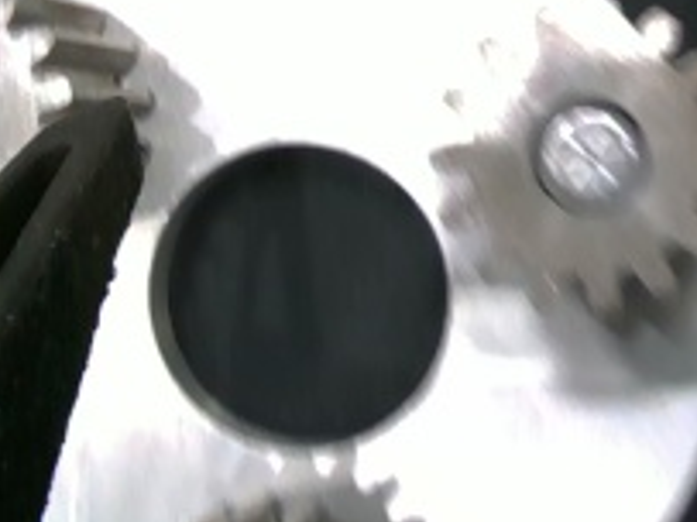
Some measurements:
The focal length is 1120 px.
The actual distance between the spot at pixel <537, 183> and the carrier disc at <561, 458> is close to 43 millimetres.
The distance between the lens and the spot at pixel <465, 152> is 168 millimetres.
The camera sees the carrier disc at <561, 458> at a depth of 171 millimetres.
